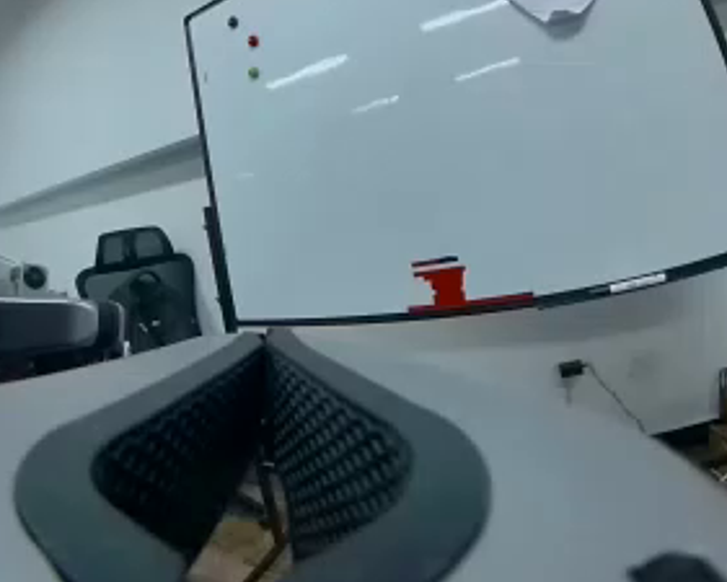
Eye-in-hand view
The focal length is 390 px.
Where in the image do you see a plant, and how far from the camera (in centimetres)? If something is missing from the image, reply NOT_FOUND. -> NOT_FOUND
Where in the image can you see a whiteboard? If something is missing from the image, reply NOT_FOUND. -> (482, 109)
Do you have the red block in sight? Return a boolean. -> true
